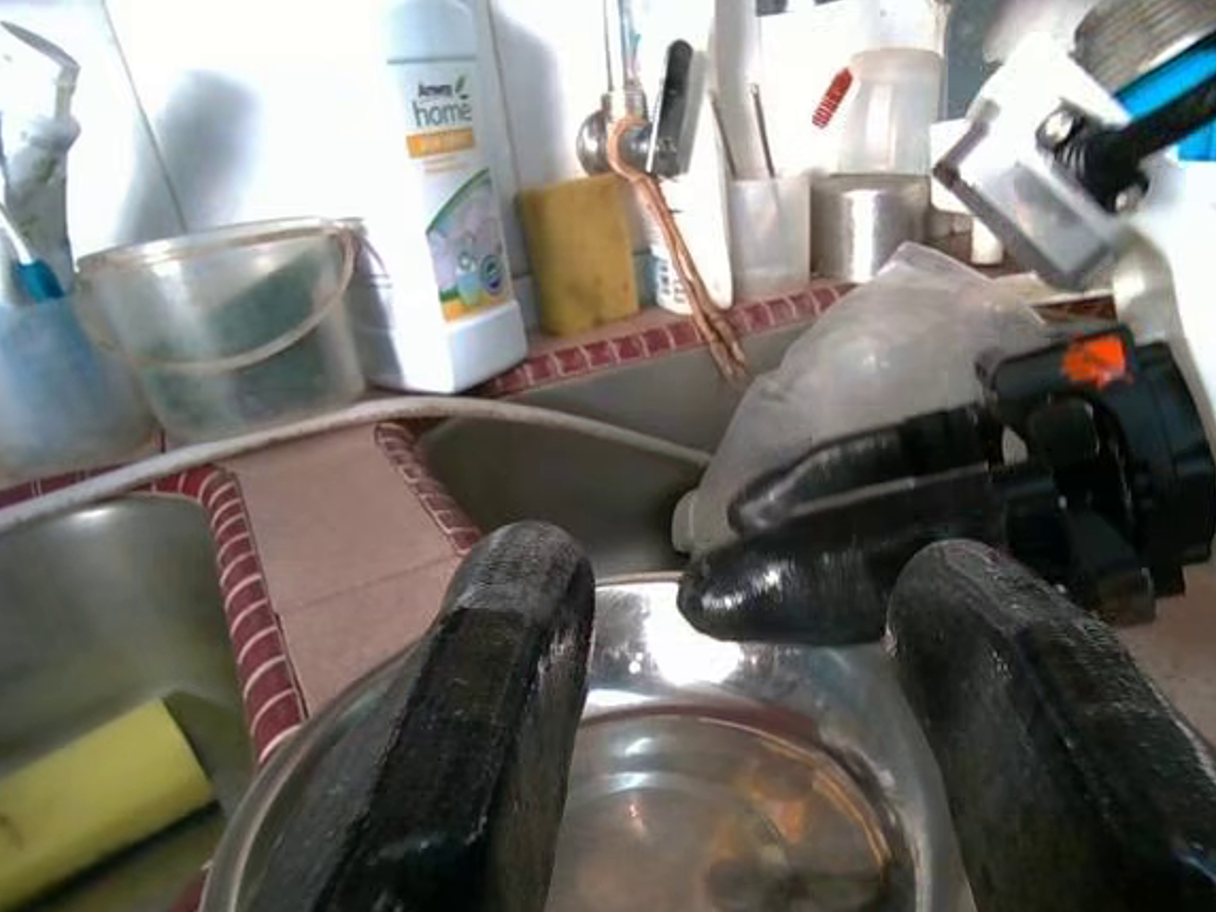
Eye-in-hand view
Of the bowl at <757, 864> and the yellow sponge at <579, 243>, the one with the larger depth is the yellow sponge.
The yellow sponge at <579, 243> has a width of 6.6 cm.
